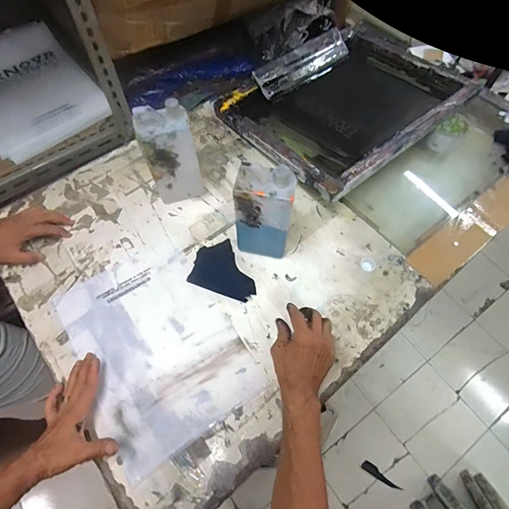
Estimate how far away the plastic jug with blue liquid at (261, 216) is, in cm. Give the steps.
Opposite edges: (264, 166), (264, 256)
Physical span ~ 15.7 cm
Span in the image = 256 - 166 = 90 px
Focal length ~ 330 px
Depth = focal length * physical span / span in the image = 330 * 15.7 / 90 = 57.6 cm
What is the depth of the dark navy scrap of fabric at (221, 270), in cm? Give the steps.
Opposite edges: (191, 269), (256, 293)
Physical span ~ 13.6 cm
Span in the image = sqrt((256 - 191)**2 + (293 - 269)**2) = 69 px
Depth = focal length * physical span / span in the image = 330 * 13.6 / 69 = 65.0 cm
